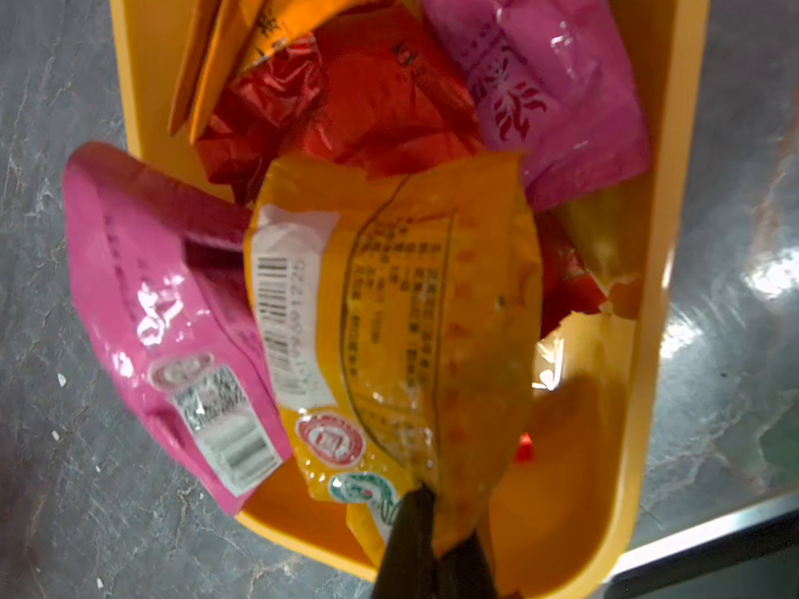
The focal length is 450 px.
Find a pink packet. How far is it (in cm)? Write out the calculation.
Position in the image: (154, 235)
Edges: (146, 166), (200, 479)
Apparent size = sqrt((200 - 146)^2 + (479 - 166)^2) = 318 px
Actual size: about 7.3 cm
Depth = focal length * actual size / apparent size = 450 * 7.3 / 318 = 10.3 cm
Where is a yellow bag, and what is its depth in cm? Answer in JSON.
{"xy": [392, 274], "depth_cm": 7.2}
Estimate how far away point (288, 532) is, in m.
0.160
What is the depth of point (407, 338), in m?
0.070
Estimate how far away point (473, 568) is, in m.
0.071
